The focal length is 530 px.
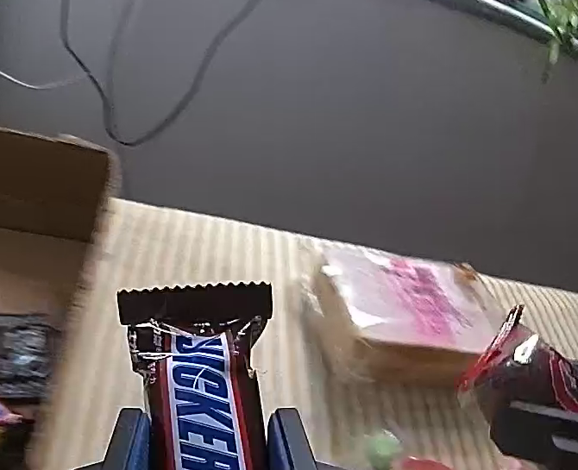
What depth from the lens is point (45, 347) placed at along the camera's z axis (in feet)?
0.714

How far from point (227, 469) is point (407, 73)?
0.624 metres

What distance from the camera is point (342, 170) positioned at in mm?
717

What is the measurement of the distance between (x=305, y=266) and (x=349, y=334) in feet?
0.300

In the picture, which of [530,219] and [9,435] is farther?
[530,219]

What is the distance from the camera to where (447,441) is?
0.257m

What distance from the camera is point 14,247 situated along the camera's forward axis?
0.271m

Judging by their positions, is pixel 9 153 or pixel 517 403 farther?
pixel 9 153

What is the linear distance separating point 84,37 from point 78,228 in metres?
0.373

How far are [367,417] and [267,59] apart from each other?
47.5 centimetres

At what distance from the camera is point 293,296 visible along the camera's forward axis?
31.5 cm

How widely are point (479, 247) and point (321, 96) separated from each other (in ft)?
1.215

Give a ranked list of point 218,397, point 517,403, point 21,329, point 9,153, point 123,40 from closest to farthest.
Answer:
point 218,397 → point 517,403 → point 21,329 → point 9,153 → point 123,40

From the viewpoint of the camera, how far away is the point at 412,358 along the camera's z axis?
0.265 m

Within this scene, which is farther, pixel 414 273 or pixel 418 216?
pixel 418 216

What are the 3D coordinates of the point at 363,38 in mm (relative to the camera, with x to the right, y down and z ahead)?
(96, -240, 616)

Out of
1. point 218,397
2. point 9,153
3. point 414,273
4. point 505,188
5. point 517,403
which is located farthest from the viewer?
point 505,188

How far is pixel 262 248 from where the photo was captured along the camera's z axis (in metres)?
0.344

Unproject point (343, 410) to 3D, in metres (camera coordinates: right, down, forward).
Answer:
(0.029, 0.087, 0.254)

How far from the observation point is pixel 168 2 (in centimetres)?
55.8

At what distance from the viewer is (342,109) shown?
667 mm

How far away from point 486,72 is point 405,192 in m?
0.208

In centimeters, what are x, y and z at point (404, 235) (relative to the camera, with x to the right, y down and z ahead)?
(17.4, -0.1, 79.2)
